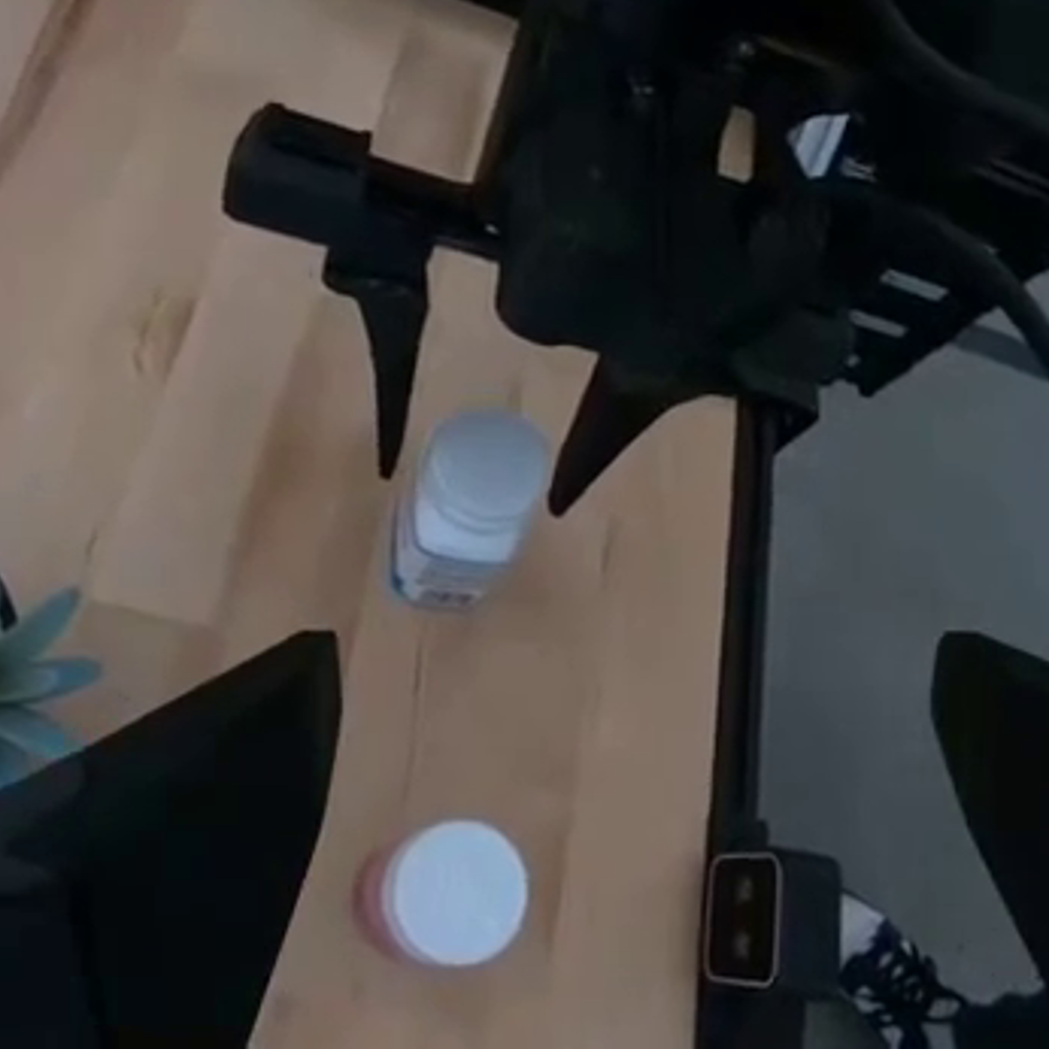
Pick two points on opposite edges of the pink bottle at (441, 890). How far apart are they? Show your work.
Actual span ≈ 3.7 cm
Opposite edges: (441, 823), (441, 965)
Apparent span = 965 - 823 = 142 px
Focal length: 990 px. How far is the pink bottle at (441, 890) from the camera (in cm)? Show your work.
Depth = focal length · actual span / apparent span = 990 · 3.7 / 142 = 25.8 cm
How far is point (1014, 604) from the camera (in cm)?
156.4
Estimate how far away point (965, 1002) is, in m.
1.176
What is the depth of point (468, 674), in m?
0.379
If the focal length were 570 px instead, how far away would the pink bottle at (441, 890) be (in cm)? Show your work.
Depth = focal length · actual span / apparent span = 570 · 3.7 / 142 = 14.9 cm
